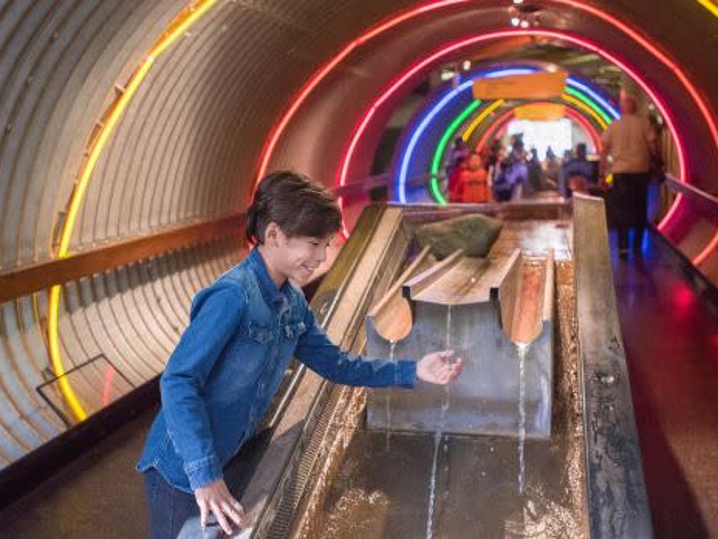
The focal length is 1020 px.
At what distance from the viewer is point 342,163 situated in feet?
59.5

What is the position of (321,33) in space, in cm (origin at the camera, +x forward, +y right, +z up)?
(1150, -43, 267)

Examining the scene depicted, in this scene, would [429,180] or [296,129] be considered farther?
[429,180]

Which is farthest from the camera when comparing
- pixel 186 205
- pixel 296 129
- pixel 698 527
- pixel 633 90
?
pixel 633 90

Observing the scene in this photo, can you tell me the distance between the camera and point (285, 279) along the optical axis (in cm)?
352

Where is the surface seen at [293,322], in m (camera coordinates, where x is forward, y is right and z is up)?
(3.61, -0.23, -0.19)

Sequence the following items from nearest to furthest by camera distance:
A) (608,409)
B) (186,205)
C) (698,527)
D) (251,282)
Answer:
(251,282), (608,409), (698,527), (186,205)

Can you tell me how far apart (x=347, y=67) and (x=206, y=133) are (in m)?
4.62

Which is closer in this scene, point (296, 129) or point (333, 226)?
point (333, 226)

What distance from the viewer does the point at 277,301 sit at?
3.44m

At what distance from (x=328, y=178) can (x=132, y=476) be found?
10.7 m

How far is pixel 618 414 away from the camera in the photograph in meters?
4.22

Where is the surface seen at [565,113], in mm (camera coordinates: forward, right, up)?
(38731, 7873, 5926)

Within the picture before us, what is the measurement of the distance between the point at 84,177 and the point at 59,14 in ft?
6.07

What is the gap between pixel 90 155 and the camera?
313 inches

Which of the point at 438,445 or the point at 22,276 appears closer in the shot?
the point at 438,445

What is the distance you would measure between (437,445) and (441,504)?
1.38ft

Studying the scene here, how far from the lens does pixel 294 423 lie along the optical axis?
4.59 meters

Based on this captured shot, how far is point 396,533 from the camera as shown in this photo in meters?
4.41

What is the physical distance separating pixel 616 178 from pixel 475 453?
9576 mm

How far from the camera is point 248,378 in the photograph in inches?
131

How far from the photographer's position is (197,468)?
3068 mm

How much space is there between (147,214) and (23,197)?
2.27 metres
